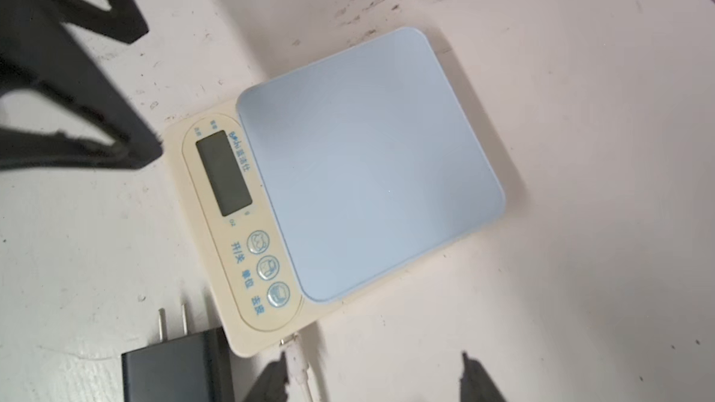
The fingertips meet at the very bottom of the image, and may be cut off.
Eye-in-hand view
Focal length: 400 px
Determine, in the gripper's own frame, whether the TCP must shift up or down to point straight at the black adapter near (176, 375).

Down

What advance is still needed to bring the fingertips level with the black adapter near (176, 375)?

7.2 centimetres

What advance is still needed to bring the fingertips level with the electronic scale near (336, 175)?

13.9 centimetres

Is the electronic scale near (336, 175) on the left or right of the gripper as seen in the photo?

Left

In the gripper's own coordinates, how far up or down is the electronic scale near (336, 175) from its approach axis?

Down: 2.5 centimetres

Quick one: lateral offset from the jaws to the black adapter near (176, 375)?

Left: 9.9 centimetres

